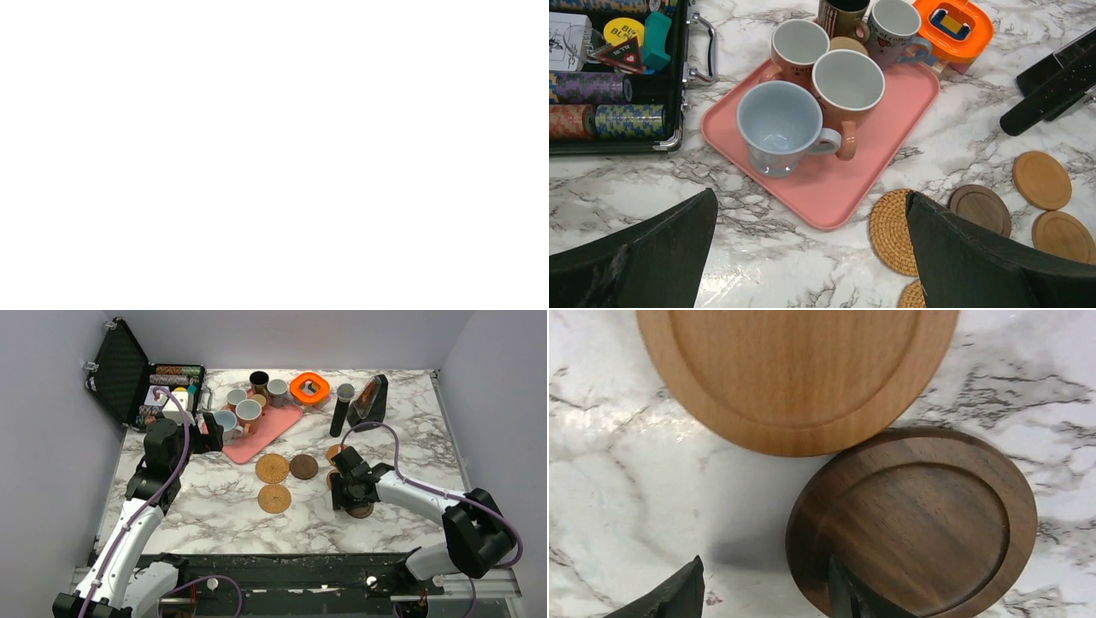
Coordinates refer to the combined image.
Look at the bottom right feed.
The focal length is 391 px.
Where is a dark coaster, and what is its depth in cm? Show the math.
Location: (917, 522)
Edge pixels: (791, 512), (1034, 538)
Apparent size = √((1034 − 791)² + (538 − 512)²) = 244 px
Real size ≈ 8.6 cm
Distance = focal length × real size / apparent size = 391 × 8.6 / 244 = 13.8 cm
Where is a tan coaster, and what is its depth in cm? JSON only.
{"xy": [798, 358], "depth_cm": 11.3}
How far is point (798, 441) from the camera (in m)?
0.13
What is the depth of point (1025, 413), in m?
0.12
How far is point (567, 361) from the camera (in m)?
0.12
